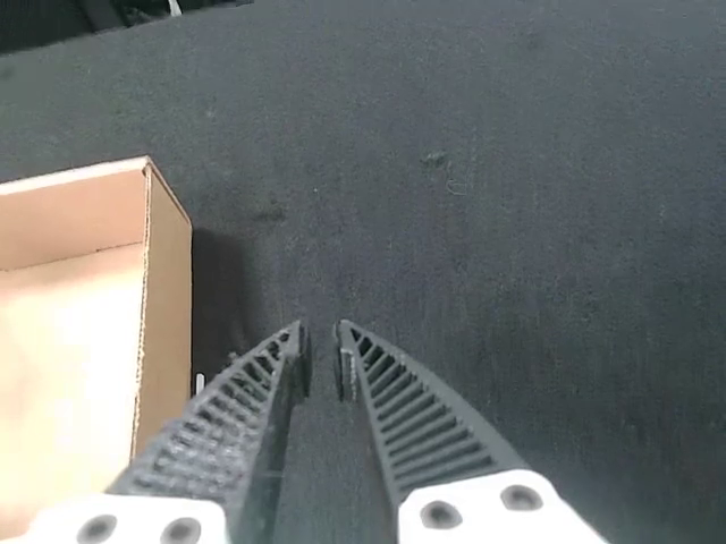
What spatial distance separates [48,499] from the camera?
0.21 metres

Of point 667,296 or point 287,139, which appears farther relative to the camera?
point 287,139

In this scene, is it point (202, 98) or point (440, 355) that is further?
point (202, 98)

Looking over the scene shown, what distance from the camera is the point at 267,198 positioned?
0.28 m

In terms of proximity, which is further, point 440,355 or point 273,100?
point 273,100

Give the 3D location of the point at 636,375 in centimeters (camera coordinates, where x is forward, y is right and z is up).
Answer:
(20.6, 11.2, -4.4)

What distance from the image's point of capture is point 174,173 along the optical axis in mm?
296

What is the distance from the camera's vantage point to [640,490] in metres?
0.19

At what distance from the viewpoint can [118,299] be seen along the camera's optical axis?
0.25 m

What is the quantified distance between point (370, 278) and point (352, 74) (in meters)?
0.14

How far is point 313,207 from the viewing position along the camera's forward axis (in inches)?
10.59

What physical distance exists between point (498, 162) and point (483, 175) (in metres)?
0.01

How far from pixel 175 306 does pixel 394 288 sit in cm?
9.8

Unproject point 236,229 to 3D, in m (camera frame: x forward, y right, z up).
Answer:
(0.269, -0.063, 0.019)

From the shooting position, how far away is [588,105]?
28.0cm

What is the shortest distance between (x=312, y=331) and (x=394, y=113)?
140 millimetres

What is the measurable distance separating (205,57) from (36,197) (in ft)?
0.55

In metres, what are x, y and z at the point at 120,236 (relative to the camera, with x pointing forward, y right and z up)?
(0.259, -0.118, 0.015)

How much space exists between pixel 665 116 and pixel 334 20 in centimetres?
21.2

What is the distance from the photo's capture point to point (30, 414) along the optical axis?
228mm

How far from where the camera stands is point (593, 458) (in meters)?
0.19
